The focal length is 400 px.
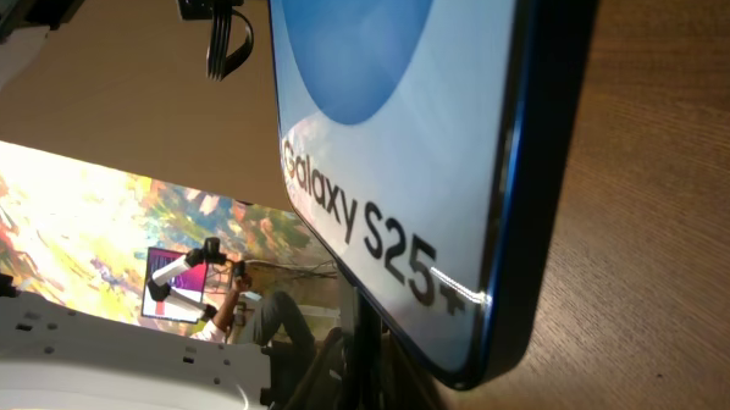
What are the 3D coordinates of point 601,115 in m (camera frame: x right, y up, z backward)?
(0.167, 0.064, -0.277)

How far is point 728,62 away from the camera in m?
0.209

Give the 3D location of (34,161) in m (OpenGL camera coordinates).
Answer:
(-1.964, 0.258, -2.354)

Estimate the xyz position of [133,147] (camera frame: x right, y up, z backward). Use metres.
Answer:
(-0.437, 0.110, -0.749)

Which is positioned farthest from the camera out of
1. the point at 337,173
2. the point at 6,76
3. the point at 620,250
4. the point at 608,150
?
the point at 608,150

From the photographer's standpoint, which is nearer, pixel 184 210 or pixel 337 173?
pixel 337 173

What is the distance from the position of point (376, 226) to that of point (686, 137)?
0.808ft

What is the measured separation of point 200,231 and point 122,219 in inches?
18.98

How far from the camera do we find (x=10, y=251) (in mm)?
2484

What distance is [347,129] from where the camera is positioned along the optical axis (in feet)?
0.200

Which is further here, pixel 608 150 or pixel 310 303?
pixel 310 303

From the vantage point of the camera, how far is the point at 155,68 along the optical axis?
71.2cm

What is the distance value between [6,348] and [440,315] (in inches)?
12.14

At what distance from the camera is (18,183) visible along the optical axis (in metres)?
2.370

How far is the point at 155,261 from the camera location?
8.735ft

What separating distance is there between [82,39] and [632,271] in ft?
2.783

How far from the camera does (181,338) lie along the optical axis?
31.5cm

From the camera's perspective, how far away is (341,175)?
0.217 feet

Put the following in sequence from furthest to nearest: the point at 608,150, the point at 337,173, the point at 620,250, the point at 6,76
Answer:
the point at 608,150 > the point at 620,250 > the point at 6,76 > the point at 337,173

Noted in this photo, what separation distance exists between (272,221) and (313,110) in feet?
9.357

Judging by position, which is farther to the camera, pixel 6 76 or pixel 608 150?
pixel 608 150

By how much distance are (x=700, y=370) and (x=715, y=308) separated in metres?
0.032

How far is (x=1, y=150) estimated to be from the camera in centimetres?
229.7
